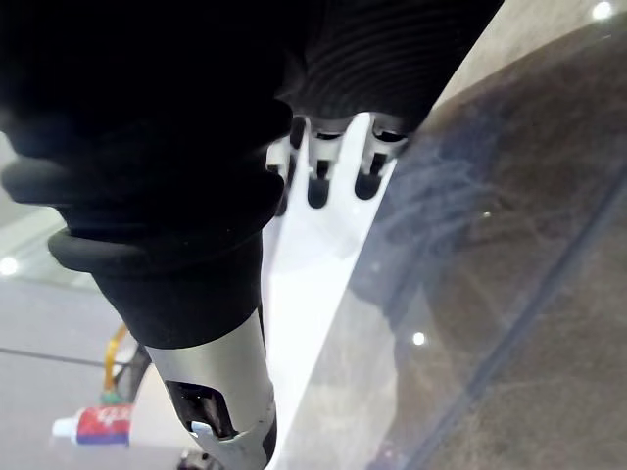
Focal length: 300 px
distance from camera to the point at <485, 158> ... 9.8 cm
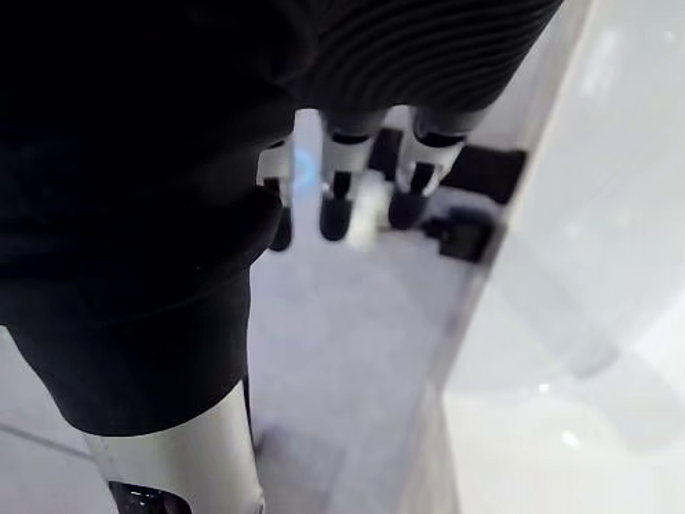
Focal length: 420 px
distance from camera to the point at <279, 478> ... 62.7 cm
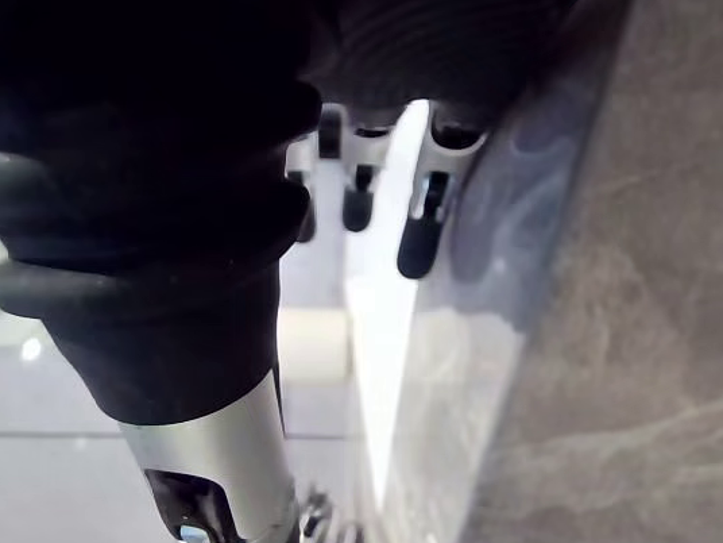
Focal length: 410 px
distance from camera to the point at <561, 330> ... 9.2 cm
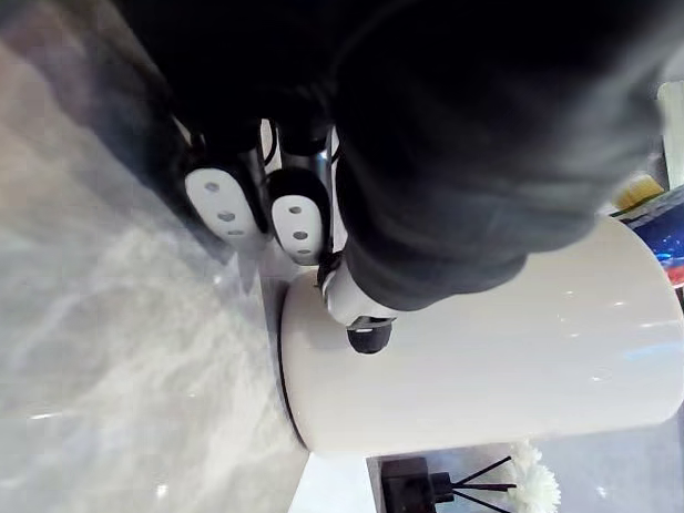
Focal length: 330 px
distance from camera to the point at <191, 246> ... 8.6 cm
